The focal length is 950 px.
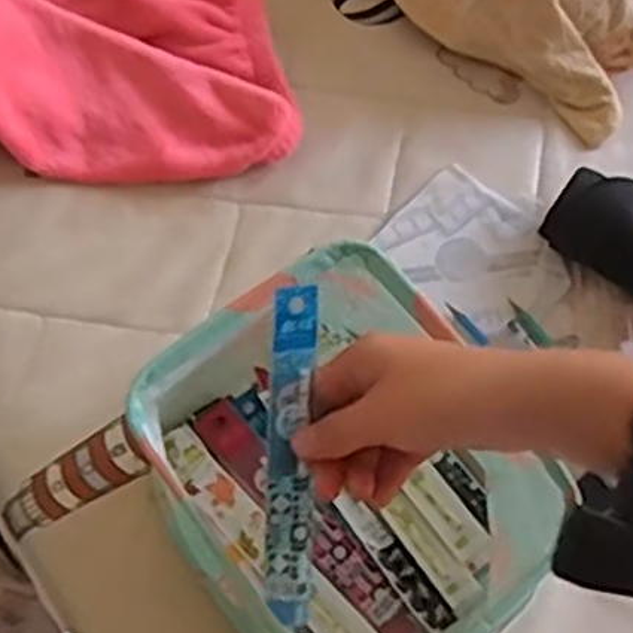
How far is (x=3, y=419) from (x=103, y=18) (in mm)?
301

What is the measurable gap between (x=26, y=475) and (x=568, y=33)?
0.473 metres

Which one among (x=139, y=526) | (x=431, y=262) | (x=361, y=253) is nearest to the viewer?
(x=361, y=253)

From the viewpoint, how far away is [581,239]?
62.2 centimetres

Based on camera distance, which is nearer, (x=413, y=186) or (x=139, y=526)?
(x=139, y=526)

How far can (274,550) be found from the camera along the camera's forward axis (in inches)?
18.76

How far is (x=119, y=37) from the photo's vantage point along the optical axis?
698 millimetres

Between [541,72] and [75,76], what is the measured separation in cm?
34.5

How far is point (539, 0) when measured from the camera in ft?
2.142

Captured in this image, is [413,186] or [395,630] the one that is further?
[413,186]

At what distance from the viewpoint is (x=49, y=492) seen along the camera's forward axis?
0.593 metres

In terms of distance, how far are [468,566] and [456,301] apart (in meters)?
0.176

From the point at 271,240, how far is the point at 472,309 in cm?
15.0

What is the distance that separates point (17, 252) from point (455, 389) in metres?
0.381

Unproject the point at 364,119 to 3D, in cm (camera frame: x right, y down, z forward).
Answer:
(3.6, -14.9, 71.3)

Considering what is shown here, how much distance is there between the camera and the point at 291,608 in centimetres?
48.9

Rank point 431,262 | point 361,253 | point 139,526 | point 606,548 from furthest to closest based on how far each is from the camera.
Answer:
point 431,262 > point 139,526 > point 361,253 > point 606,548

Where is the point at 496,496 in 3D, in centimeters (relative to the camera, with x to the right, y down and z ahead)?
(10.5, 10.4, 56.2)

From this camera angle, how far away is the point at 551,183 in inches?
26.62

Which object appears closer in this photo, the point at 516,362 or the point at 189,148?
the point at 516,362

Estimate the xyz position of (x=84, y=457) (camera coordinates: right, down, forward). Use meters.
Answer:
(-0.141, 0.085, 0.603)

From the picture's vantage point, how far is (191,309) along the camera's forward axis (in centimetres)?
65.1

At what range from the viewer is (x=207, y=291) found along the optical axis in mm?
658
